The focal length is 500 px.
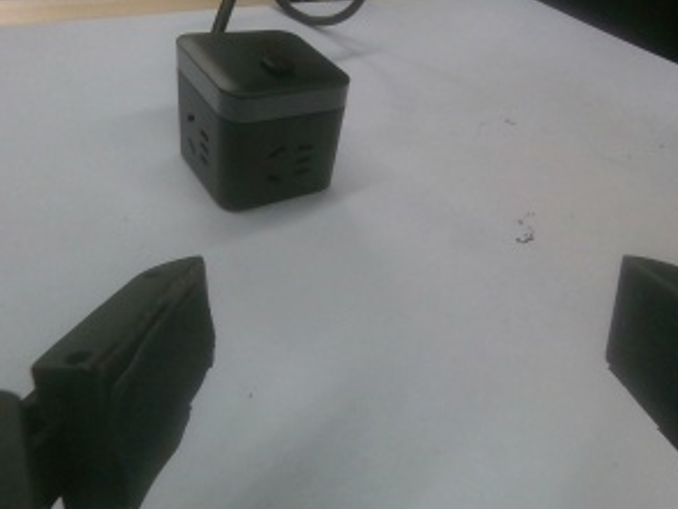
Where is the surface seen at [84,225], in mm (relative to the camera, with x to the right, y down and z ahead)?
(-102, -12, 205)

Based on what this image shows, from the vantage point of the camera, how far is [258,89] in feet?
0.637

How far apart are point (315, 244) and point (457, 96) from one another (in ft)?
0.670

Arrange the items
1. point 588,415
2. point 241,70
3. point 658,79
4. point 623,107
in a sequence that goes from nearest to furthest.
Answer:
point 588,415
point 241,70
point 623,107
point 658,79

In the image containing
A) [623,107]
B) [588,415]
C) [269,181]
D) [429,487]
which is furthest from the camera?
[623,107]

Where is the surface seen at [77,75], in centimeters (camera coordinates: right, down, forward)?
(-14.7, -10.1, 28.8)

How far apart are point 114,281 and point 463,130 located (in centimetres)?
23.2

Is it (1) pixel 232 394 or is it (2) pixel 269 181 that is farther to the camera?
(2) pixel 269 181

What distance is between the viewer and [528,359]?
0.195m

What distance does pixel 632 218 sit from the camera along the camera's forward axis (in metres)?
0.285

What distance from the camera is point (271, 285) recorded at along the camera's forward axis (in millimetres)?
200

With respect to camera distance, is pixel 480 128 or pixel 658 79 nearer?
pixel 480 128

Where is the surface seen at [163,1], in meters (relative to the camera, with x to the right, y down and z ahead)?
(-0.153, -0.221, 0.442)

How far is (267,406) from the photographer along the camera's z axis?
6.39 inches

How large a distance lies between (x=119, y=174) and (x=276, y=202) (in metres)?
0.072

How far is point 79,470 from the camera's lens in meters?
0.062

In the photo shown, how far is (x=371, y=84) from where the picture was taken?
0.348 m

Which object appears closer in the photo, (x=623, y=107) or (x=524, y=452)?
(x=524, y=452)

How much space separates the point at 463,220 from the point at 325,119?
8.9 centimetres

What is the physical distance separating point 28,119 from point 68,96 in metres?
0.028

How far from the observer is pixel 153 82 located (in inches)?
11.70

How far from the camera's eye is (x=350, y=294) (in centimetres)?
20.3

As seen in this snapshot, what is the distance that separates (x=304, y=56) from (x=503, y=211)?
12.9 cm
